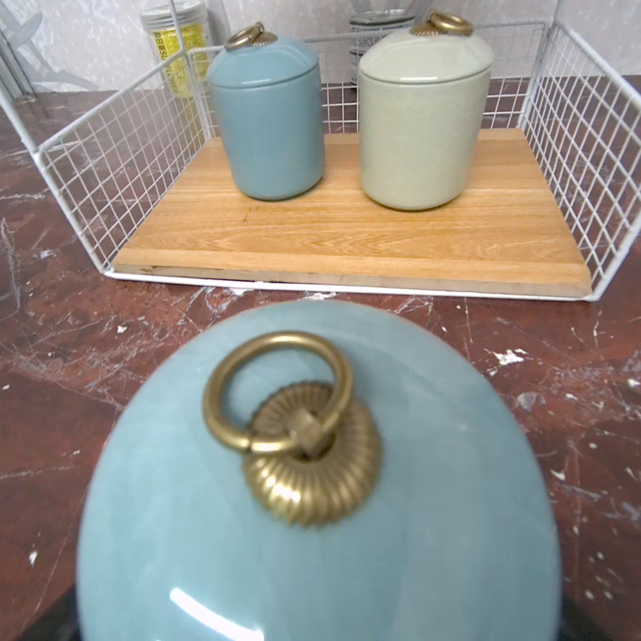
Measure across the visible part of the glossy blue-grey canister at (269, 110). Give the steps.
Physical span ≈ 7.0 cm
Edges: (216, 116), (321, 106)
Span in the image = √((321 − 216)² + (116 − 106)²) = 105 px
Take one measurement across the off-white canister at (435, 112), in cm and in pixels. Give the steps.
Physical span ≈ 7.3 cm
Edges: (358, 100), (480, 120)
Span in the image = √((480 − 358)² + (120 − 100)²) = 124 px
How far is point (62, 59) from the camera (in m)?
0.579
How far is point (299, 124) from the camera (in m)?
0.237
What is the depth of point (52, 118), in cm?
49.6
